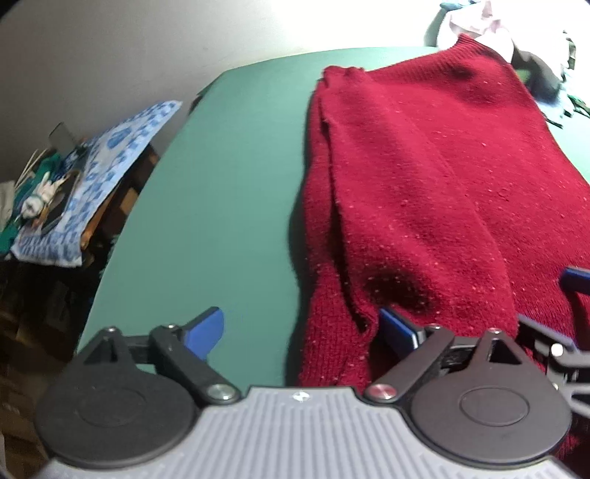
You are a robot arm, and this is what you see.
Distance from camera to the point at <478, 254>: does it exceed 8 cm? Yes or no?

yes

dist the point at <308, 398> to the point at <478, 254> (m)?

0.153 m

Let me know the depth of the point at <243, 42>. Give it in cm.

51.3 cm

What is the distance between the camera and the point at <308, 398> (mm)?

60 mm

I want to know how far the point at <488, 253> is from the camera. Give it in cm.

15.9 cm

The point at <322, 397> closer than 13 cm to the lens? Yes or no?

yes

